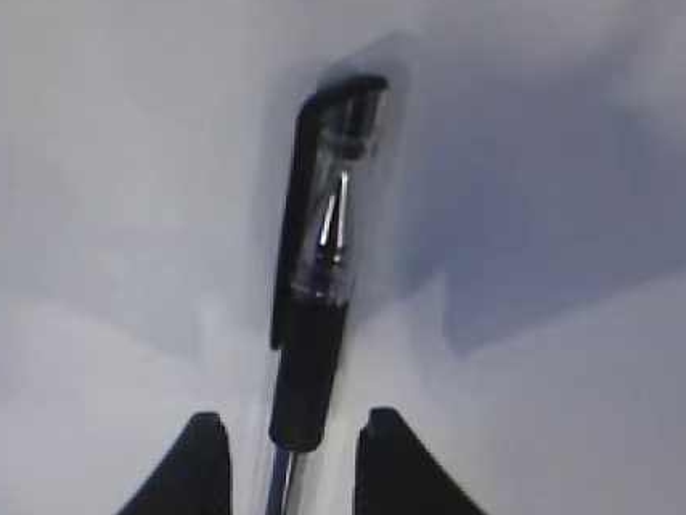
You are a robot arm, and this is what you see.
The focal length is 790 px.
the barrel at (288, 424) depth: 14 cm.
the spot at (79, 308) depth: 15 cm.
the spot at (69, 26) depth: 12 cm.
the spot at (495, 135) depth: 12 cm.
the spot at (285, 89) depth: 12 cm.
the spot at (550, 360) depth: 14 cm.
